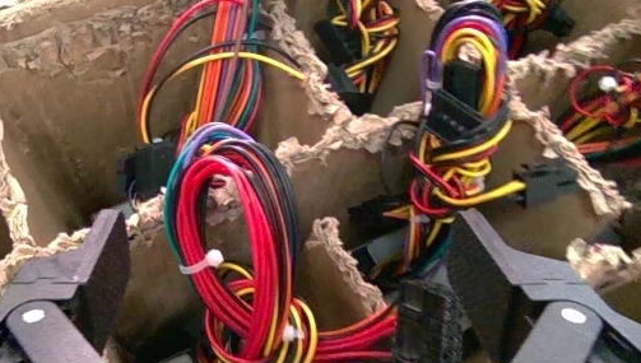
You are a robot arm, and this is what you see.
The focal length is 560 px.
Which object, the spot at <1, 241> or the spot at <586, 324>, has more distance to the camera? spot at <1, 241>
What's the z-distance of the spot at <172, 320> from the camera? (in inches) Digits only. 10.0
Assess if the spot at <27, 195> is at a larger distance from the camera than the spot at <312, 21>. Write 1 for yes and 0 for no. 0
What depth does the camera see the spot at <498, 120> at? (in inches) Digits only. 7.8
